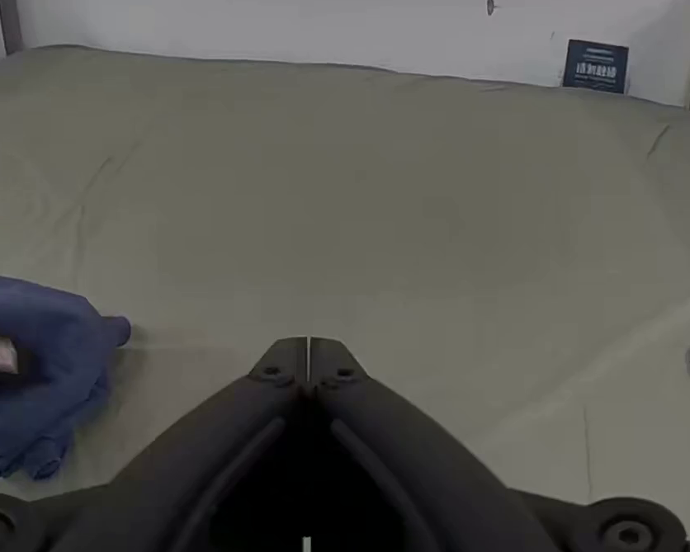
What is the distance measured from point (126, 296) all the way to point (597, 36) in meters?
1.20

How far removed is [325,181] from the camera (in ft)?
2.10

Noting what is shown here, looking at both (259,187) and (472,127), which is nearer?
(259,187)

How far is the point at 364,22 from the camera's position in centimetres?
108.2

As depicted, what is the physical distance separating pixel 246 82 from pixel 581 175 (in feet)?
2.39

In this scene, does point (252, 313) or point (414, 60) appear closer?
point (252, 313)

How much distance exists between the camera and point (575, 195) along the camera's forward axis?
2.033ft

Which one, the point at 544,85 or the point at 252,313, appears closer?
the point at 252,313

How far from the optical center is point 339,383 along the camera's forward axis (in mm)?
99

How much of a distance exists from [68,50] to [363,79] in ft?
3.14

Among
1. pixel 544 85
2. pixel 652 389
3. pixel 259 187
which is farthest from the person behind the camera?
pixel 544 85

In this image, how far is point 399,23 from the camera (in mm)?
1068

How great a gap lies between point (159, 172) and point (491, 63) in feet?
2.94

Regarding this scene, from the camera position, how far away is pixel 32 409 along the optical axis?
0.920 feet

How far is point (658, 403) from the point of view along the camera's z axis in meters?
0.37

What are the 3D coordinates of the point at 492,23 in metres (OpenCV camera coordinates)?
(0.388, -0.614, 1.026)

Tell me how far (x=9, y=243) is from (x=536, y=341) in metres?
0.60

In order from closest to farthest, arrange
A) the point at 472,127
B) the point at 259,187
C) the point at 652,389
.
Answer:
the point at 652,389, the point at 259,187, the point at 472,127

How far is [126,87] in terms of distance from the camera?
35.84 inches

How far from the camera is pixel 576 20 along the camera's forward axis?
97.6 cm

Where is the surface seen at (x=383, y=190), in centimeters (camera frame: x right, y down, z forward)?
(5.2, -11.4, 62.7)

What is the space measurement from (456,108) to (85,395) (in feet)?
2.71

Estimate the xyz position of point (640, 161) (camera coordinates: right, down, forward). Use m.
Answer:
(0.516, -0.164, 0.702)
